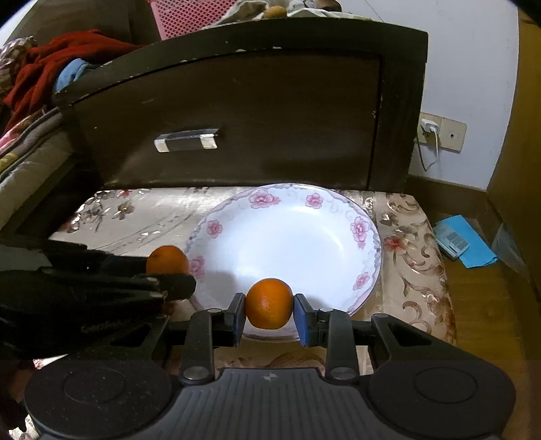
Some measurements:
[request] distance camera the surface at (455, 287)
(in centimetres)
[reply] 49.7
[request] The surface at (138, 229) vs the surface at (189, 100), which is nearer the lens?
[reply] surface at (189, 100)
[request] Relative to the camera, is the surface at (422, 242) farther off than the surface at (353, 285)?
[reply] yes
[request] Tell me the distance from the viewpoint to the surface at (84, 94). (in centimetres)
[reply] 25.7
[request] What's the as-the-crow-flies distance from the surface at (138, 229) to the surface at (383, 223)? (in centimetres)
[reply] 31.6
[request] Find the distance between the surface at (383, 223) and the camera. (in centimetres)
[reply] 26.5
